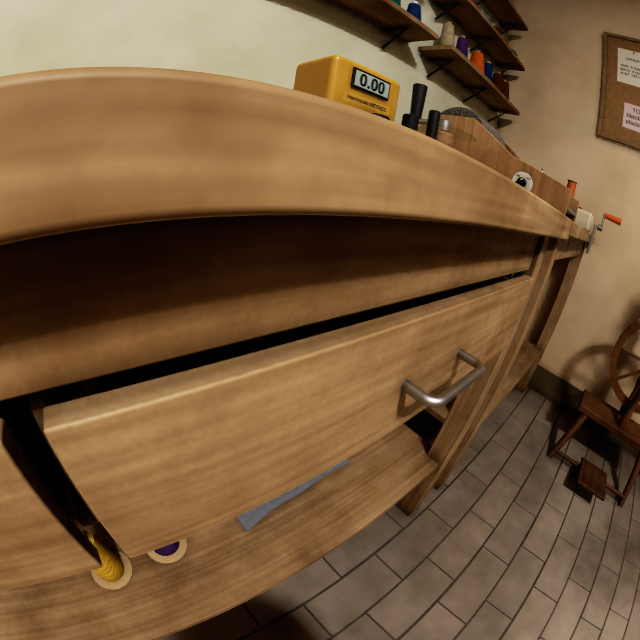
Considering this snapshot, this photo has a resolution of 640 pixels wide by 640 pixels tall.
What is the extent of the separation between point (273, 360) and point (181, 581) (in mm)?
505

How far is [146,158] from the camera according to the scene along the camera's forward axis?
0.062 metres

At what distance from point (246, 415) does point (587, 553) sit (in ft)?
4.110

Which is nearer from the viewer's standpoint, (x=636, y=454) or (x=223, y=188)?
(x=223, y=188)

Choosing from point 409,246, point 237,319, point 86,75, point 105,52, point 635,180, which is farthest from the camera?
point 635,180

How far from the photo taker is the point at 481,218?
0.179 m

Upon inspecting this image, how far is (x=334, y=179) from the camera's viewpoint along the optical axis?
0.099 metres

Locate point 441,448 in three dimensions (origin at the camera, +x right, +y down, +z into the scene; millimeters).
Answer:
(282, 298, 677)

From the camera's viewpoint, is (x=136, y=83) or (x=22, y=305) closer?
(x=136, y=83)

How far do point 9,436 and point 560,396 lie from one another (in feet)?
6.179

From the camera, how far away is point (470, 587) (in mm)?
581

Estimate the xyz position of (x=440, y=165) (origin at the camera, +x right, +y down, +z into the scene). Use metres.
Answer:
(0.055, -0.071, 0.131)

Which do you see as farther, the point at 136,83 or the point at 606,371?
the point at 606,371

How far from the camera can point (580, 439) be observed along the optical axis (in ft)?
3.647

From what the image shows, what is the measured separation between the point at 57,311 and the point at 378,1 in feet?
3.117

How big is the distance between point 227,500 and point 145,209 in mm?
180

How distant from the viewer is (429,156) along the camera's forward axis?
4.85 inches

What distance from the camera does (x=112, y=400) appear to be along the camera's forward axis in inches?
4.36

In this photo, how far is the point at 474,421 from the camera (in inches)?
29.81

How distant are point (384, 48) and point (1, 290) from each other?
1.103 meters

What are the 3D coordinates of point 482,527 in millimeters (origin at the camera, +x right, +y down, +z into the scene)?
(492, 629, 756)

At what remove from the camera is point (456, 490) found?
888 mm

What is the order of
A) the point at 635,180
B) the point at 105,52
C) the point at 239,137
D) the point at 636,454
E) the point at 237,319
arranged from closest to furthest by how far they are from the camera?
the point at 239,137 → the point at 237,319 → the point at 105,52 → the point at 635,180 → the point at 636,454
